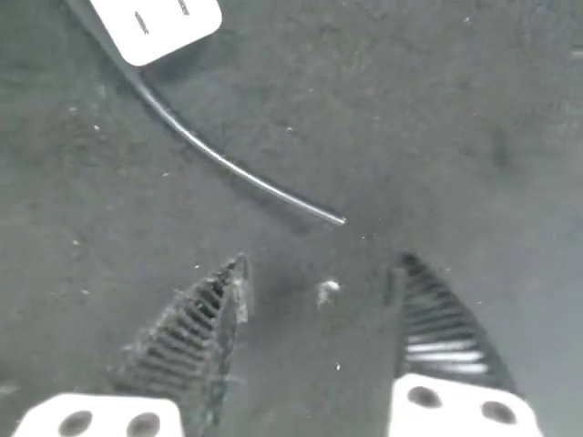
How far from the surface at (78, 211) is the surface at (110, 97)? They're about 4.1 cm apart.
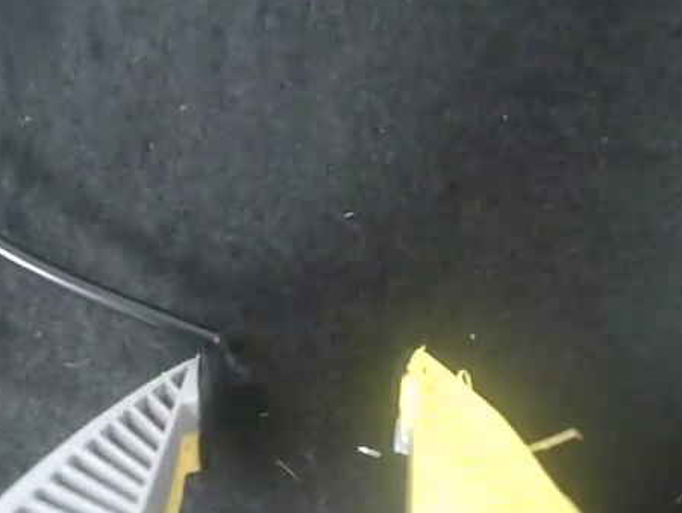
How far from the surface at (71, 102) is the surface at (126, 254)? They're about 2.8 cm apart.
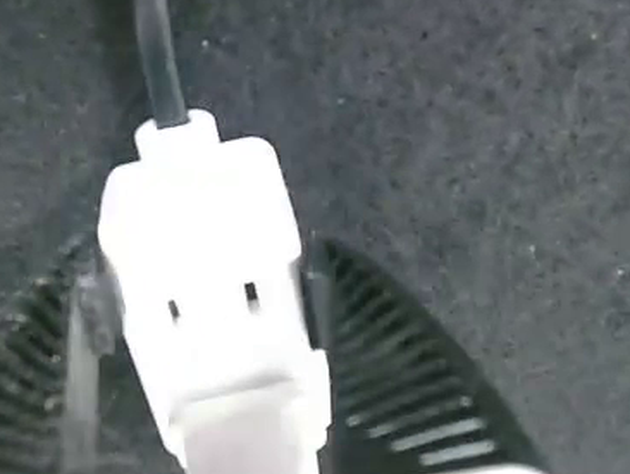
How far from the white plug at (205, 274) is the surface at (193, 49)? They're about 3.4 cm apart.
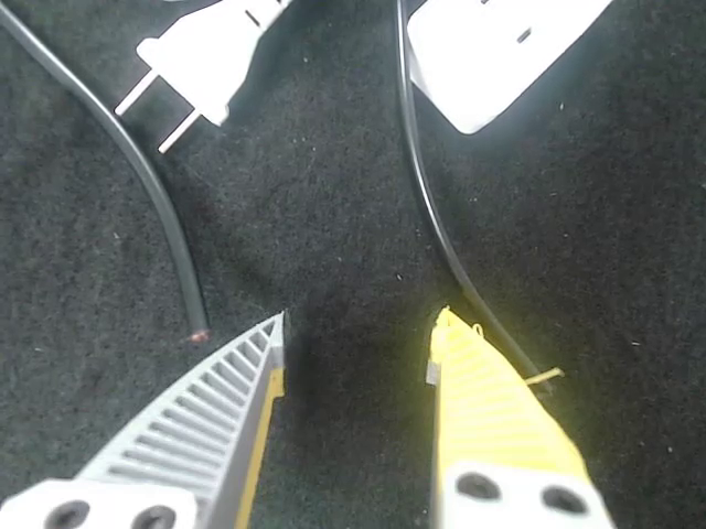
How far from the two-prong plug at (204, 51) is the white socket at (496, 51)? They're about 6.9 cm apart.
